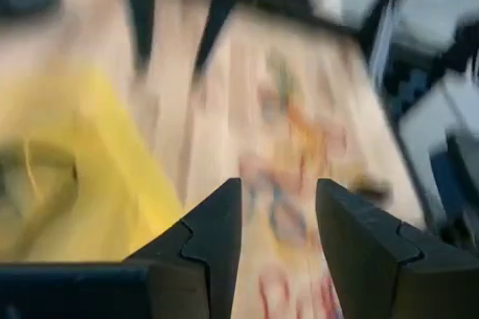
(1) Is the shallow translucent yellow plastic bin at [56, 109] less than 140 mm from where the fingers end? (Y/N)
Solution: N
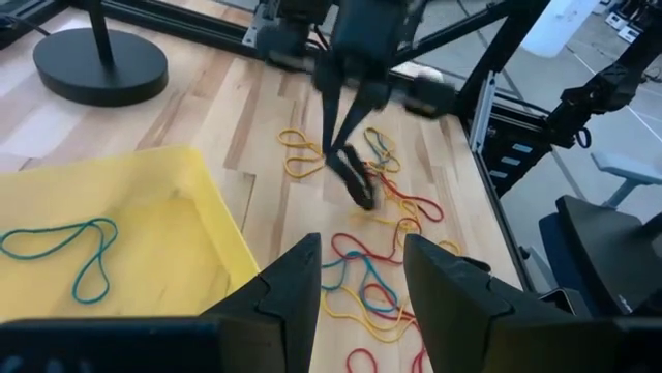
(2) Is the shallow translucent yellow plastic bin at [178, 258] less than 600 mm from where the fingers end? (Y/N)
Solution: Y
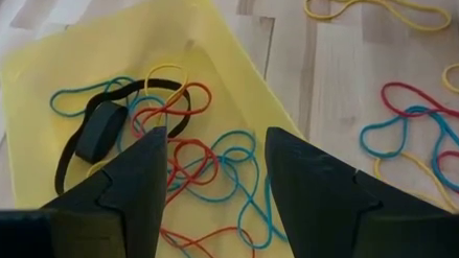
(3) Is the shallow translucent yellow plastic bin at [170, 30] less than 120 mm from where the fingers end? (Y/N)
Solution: N
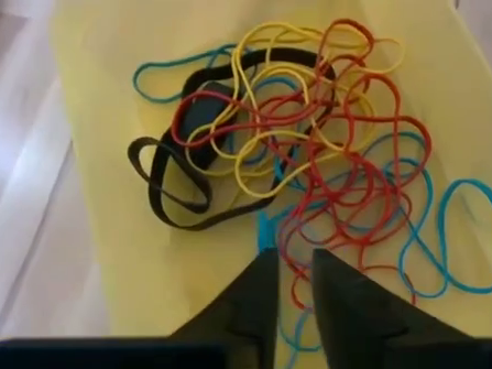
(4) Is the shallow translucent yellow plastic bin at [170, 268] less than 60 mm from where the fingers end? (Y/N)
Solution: N
